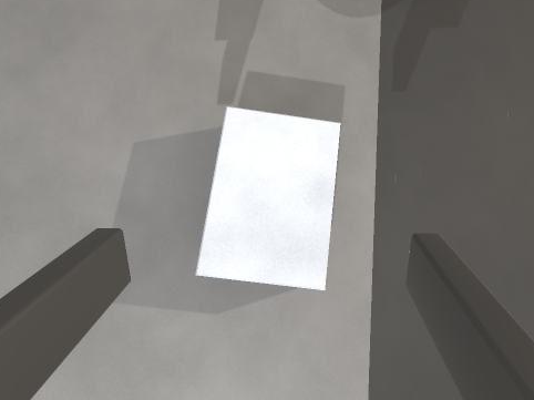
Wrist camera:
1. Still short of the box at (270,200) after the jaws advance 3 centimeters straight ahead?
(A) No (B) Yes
B
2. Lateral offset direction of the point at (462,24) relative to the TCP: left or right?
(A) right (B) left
A
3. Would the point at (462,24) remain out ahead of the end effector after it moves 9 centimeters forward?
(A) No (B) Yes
B
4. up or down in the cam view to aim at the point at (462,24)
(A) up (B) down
A
